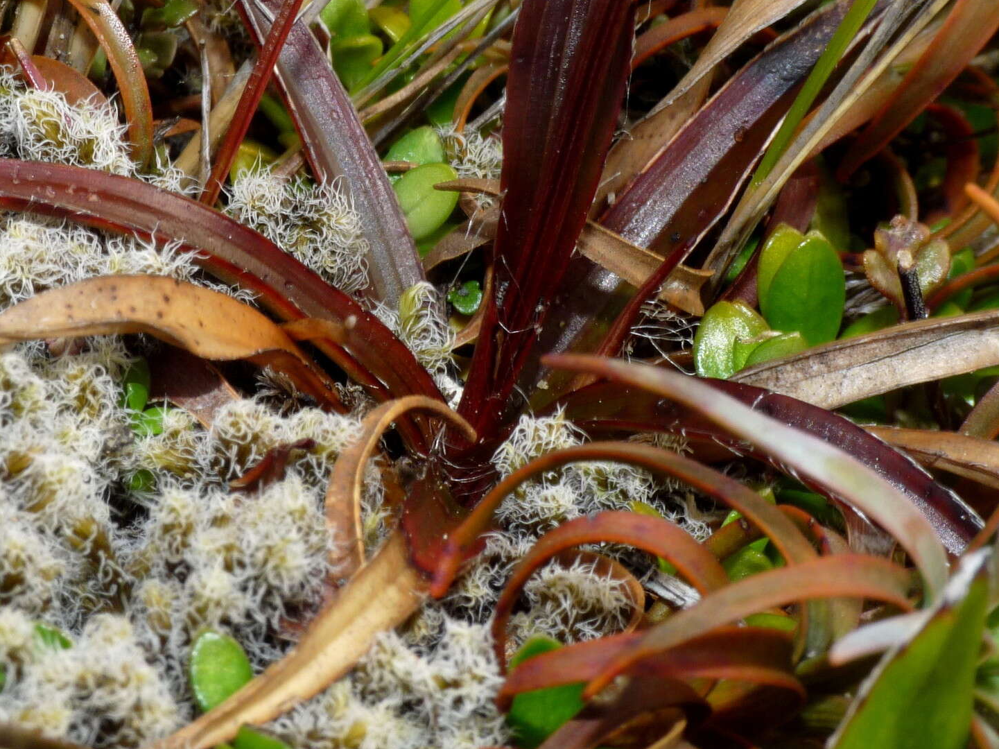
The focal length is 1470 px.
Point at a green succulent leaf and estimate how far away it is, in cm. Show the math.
Location: (805, 288)
Endpoints: (792, 229), (812, 344)
Size in the image = √((812 - 792)² + (344 - 229)²) = 117 px
Real size ≈ 1.4 cm
Distance = focal length × real size / size in the image = 1470 × 1.4 / 117 = 17.6 cm
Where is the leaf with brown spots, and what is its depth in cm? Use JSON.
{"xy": [127, 315], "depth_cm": 14.3}
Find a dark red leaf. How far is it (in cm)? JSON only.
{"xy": [312, 93], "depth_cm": 17.5}
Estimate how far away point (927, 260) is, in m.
0.176
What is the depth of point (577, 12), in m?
0.153
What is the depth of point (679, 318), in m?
0.174
